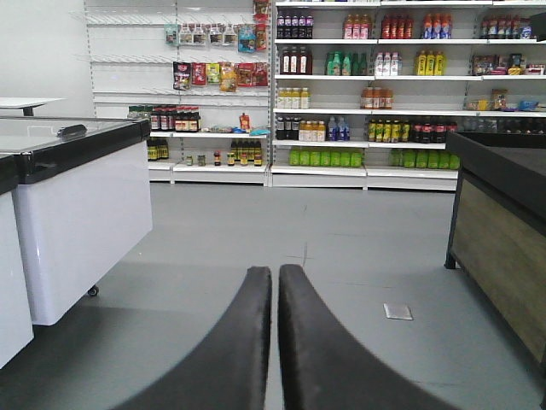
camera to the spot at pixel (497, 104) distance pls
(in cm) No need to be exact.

373cm.

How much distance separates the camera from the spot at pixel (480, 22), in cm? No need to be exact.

366cm.

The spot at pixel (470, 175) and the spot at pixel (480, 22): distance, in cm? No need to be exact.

232cm.

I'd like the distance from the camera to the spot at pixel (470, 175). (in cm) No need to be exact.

201cm.

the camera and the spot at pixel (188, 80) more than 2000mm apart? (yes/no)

Yes.

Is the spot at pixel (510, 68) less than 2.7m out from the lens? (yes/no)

No.

